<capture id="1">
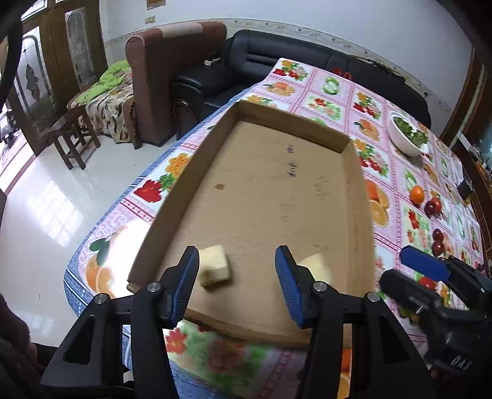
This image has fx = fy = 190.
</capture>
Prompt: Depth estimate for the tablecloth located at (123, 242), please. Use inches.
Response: 6.7 inches

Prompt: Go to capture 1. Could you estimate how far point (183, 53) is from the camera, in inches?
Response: 39.5 inches

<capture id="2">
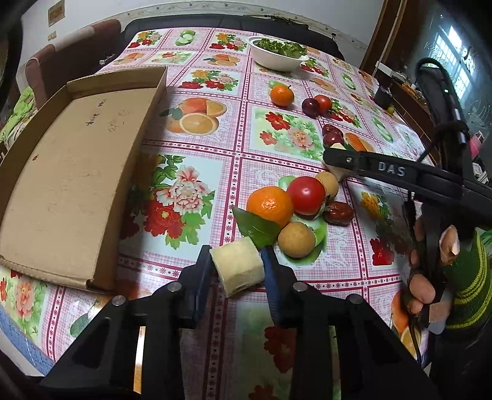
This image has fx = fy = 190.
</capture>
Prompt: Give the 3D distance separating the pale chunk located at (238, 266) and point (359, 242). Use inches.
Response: 4.9 inches

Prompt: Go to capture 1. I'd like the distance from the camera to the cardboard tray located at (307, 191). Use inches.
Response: 9.0 inches

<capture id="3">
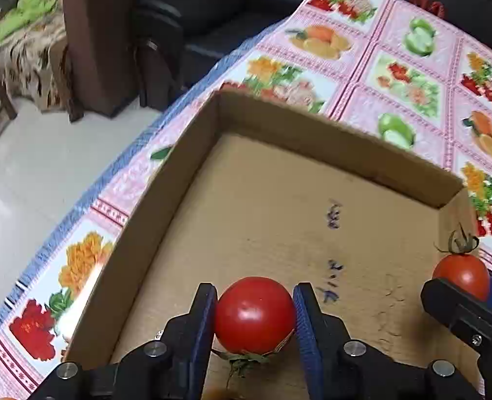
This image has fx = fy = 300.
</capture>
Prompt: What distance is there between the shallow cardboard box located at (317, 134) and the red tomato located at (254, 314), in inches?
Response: 5.7 inches

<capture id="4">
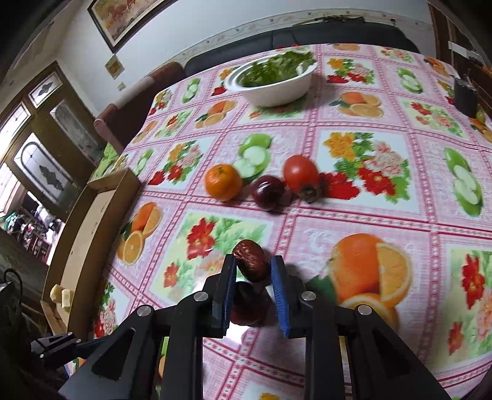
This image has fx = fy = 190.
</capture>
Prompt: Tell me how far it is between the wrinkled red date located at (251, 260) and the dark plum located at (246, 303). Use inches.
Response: 1.1 inches

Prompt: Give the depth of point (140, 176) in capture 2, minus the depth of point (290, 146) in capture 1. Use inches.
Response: -4.8 inches

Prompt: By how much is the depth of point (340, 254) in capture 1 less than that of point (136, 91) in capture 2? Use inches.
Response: 1.9 inches

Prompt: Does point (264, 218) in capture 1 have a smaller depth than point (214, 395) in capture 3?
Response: No

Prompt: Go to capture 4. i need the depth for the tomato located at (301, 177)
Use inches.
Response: 5.4 inches

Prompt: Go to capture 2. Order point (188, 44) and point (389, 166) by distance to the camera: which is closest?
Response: Point (389, 166)

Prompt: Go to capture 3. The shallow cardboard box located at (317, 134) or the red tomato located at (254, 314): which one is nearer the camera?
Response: The red tomato

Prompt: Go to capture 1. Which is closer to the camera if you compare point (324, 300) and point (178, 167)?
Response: Point (324, 300)

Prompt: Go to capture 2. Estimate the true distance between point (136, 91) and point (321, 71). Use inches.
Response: 18.7 inches

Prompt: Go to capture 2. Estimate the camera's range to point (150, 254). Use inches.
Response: 4.8 inches

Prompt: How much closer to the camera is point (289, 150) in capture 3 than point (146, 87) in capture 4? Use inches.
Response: 34.5 inches

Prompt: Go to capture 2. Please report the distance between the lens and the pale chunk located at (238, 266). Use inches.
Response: 4.0 inches

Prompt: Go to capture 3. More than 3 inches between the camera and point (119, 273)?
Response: Yes

